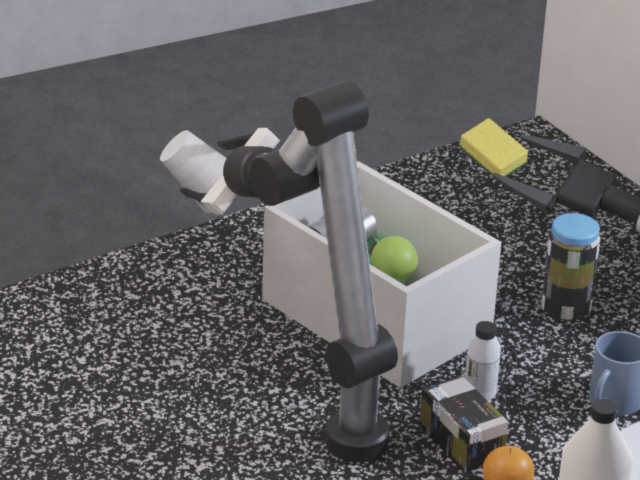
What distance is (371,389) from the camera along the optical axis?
297.2 centimetres

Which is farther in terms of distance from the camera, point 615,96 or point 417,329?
point 615,96

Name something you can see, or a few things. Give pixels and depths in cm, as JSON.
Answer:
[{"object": "jar", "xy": [571, 266], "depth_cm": 325.9}, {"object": "mug", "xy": [617, 371], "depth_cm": 308.6}]

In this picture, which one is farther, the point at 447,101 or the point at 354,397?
the point at 447,101

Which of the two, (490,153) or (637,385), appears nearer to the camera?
(637,385)

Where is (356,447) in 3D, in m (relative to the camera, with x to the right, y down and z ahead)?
(0.051, 0.289, 2.999)

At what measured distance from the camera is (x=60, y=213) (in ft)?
15.337

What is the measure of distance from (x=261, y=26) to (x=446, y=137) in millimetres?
680

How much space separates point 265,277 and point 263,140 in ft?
1.159

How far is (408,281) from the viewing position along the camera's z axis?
11.045 ft

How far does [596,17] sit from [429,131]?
4.643 feet

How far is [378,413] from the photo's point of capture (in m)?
3.057

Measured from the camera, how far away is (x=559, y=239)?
10.661 feet

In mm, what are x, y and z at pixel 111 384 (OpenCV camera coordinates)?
(-305, 211, 3149)

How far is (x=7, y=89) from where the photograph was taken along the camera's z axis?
511.4 centimetres

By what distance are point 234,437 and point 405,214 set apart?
48.0 cm

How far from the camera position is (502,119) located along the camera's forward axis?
5.076 meters

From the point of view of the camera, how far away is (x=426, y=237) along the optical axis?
10.808ft
